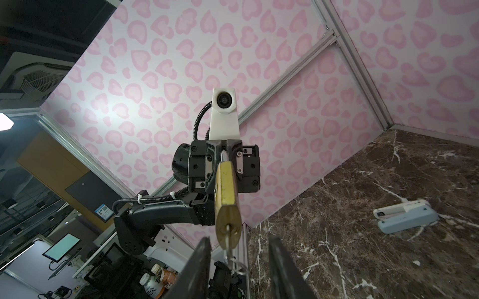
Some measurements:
- If this image were a map with north pointing up, which of the key at (227, 242) or the padlock at (227, 197) would lie further north? Format: JSON
- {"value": "the padlock"}
- If the items were listed from top to bottom as they appear in the image, would the padlock at (227, 197) come after the key at (227, 242)? Format: JSON
- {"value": "no"}
